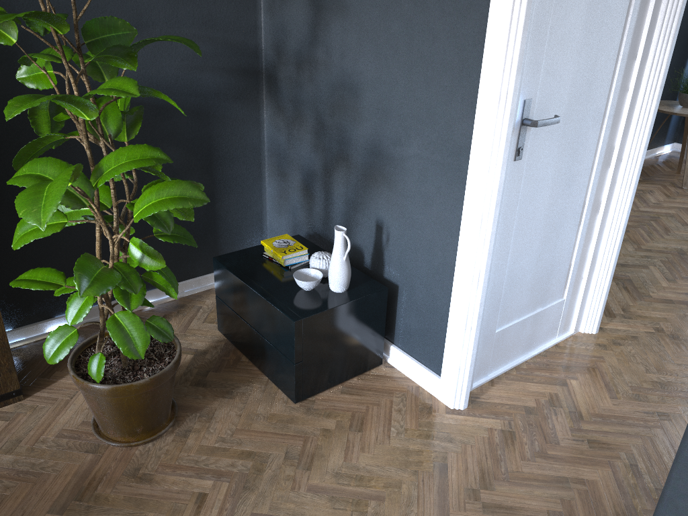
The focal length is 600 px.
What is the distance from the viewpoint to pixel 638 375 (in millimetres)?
2600

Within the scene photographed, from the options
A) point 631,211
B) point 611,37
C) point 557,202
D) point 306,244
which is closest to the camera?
point 611,37

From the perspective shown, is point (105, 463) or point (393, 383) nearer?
point (105, 463)

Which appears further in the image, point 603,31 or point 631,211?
point 631,211

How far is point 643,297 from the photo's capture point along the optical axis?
3236 mm

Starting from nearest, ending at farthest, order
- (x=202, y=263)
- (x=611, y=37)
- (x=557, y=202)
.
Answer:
(x=611, y=37) → (x=557, y=202) → (x=202, y=263)

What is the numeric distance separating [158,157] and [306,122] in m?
1.10

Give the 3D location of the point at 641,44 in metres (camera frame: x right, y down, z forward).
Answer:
(1.14, -0.86, 2.29)

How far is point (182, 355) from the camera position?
2.61 meters

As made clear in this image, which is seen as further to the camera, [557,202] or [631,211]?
[631,211]

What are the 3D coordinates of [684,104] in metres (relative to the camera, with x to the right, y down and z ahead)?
(2.81, -1.34, 4.91)

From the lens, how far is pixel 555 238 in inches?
97.3

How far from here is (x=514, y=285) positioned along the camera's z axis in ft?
7.91

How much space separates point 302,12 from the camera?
2.53 metres

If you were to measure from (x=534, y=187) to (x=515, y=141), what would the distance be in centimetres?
27

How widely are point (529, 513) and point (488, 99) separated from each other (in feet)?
4.33

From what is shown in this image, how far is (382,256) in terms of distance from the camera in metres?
2.52

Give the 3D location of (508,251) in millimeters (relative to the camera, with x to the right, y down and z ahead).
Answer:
(626, -61, 2269)

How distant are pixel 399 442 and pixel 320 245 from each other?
1.07 meters

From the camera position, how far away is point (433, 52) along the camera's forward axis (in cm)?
201

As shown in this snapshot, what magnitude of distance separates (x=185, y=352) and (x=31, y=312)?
703 millimetres

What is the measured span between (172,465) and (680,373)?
7.09 ft

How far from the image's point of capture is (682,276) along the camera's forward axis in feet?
11.4
